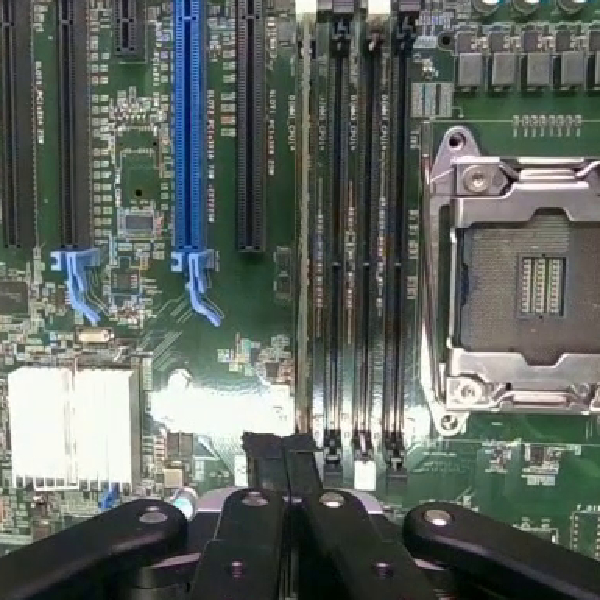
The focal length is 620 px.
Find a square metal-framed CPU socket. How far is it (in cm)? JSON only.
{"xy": [549, 317], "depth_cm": 20.1}
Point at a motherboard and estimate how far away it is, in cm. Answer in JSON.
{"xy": [342, 164], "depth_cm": 20.4}
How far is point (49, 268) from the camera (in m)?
0.220
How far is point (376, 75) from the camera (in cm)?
20.0
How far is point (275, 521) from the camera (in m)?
0.100
